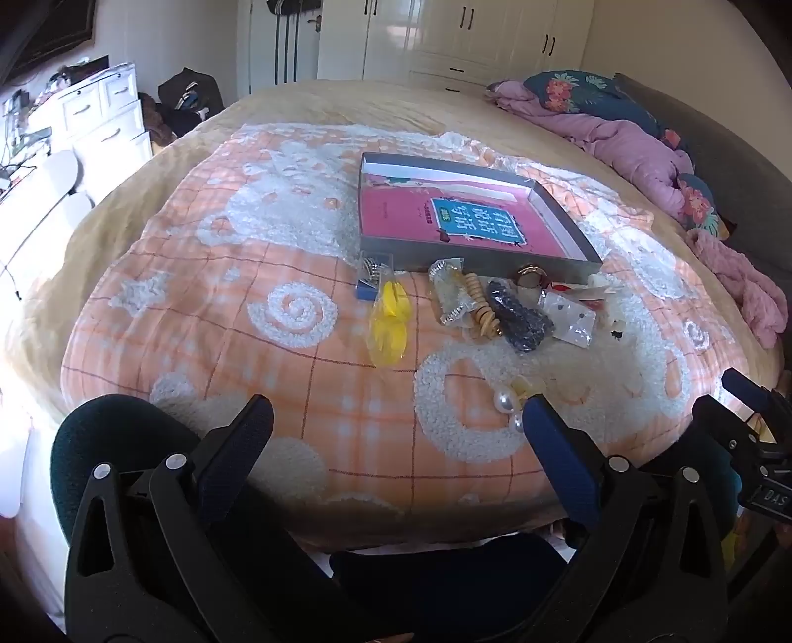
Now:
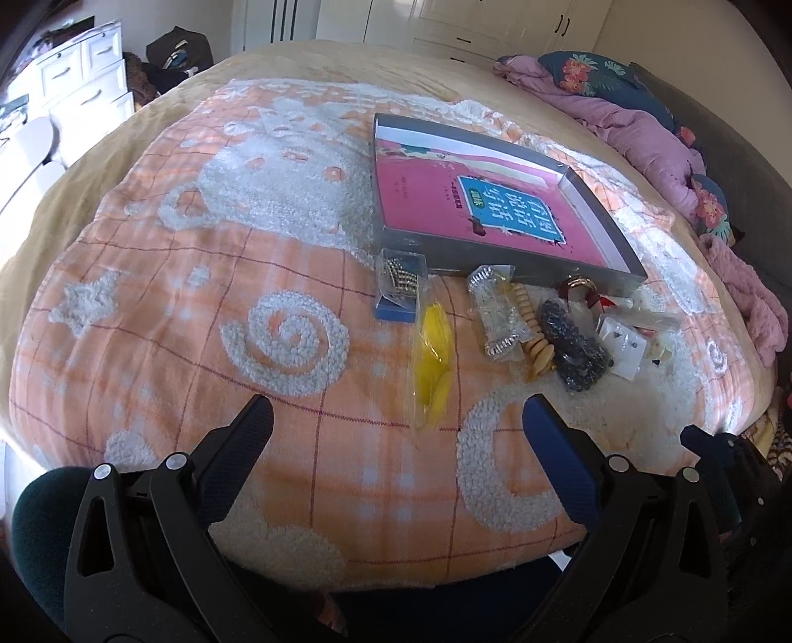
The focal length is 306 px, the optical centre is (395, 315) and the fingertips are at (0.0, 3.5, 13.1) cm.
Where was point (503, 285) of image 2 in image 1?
[454, 272]
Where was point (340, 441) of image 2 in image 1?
[327, 376]
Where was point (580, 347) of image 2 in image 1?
[522, 315]
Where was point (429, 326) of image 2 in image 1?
[387, 296]
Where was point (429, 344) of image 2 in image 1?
[388, 309]
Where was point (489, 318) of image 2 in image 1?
[442, 296]
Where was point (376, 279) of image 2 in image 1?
[358, 273]
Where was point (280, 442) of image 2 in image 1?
[285, 377]
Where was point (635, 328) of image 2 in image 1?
[581, 301]
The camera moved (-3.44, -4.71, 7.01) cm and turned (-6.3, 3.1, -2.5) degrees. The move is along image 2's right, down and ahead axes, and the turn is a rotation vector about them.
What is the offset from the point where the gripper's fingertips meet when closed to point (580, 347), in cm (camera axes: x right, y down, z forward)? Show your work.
Same point in image 1: (522, 315)
Lens distortion: too large to triangulate
Depth by eye ≈ 18.5 cm
Right of the camera ≈ 13.0 cm
Down from the camera ≈ 2.2 cm
From the fingertips = (right, down, depth) − fingertips = (13.0, 2.2, 18.5) − (0.0, 3.5, 13.1) = (13.0, -1.3, 5.4) cm
Between the fingers? no
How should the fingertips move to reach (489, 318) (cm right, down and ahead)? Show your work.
Same point in image 1: (442, 296)
Lens distortion: small
With the camera's turn undone = (442, 296) rotated by (6.3, -3.1, 2.5) degrees = (427, 264)
Shift in x = 427 − 489 = -62 px
Pixels from centre = 427 − 395 = 32 px
Depth = (focal length × move right − pixels from centre × move ahead) ÷ shift = (306 × (-3.44) − 32 × 7.01) ÷ (-62) = (-1052.64 − 224.32) ÷ (-62) = -1276.96 ÷ (-62) = 20.6 cm
Right of the camera ≈ 6.5 cm
Down from the camera ≈ 0.2 cm
From the fingertips = (right, down, depth) − fingertips = (6.5, 0.2, 20.6) − (0.0, 3.5, 13.1) = (6.5, -3.3, 7.5) cm
Between the fingers? no
